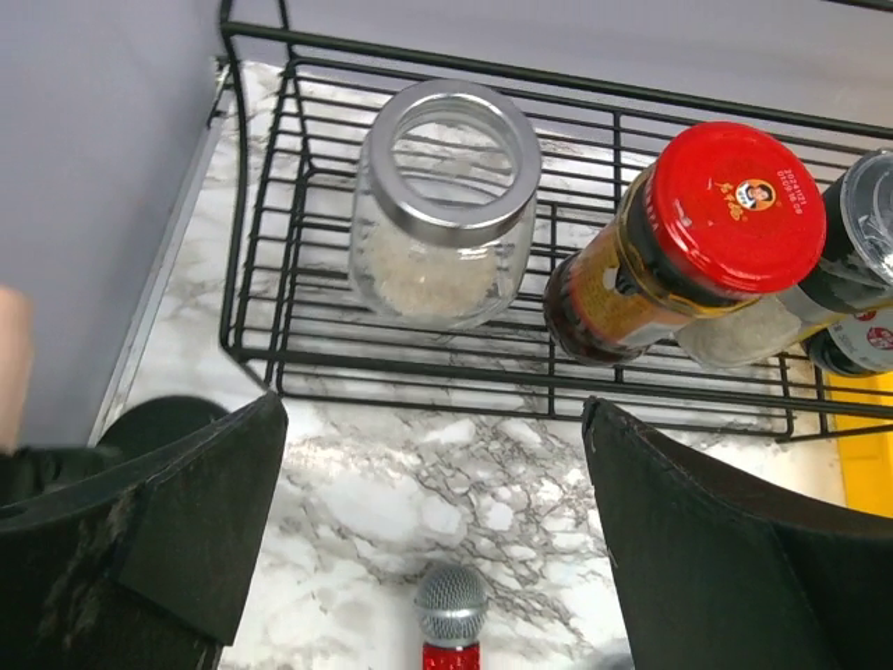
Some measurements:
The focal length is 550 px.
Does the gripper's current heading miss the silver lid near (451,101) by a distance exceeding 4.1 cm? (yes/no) No
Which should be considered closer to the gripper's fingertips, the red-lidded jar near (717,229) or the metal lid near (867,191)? The red-lidded jar
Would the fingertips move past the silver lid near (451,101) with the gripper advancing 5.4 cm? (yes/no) No
